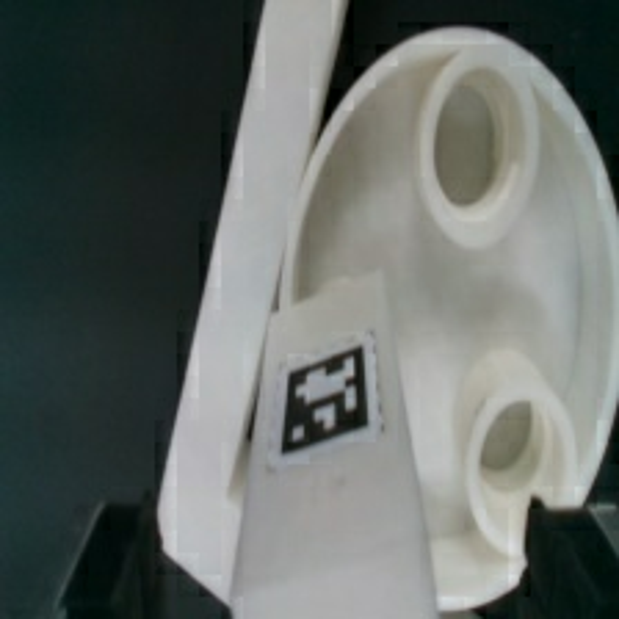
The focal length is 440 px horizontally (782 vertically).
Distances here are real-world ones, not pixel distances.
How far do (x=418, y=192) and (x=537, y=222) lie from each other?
3.9 centimetres

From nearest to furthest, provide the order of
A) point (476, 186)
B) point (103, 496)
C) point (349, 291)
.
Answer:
point (349, 291), point (476, 186), point (103, 496)

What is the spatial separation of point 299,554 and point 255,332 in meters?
0.062

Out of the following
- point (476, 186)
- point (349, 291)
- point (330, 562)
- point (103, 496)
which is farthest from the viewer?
point (103, 496)

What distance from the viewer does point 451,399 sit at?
15.9 cm

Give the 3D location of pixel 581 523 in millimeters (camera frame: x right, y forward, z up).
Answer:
(46, 75, -21)

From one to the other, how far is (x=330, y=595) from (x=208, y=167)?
111 mm

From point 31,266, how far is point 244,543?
5.28 inches

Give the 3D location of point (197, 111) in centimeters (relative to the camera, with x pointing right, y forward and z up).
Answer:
(-4.3, 16.1, 4.0)

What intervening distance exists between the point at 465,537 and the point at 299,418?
86 mm

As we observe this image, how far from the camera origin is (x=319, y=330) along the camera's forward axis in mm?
123

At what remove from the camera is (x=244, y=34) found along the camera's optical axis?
0.512 feet

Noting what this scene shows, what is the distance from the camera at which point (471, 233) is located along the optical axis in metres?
0.134

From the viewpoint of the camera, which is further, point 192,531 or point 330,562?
point 192,531

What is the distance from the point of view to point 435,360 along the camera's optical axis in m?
0.158

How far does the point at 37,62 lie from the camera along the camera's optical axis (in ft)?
0.536

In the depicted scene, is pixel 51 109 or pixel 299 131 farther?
pixel 51 109

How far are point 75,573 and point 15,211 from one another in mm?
136

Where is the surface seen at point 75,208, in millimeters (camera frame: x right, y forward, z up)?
(-91, 169, 21)

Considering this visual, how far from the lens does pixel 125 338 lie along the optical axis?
173 millimetres

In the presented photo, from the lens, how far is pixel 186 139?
0.532 ft

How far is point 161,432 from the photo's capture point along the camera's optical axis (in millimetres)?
176

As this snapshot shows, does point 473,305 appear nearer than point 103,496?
Yes
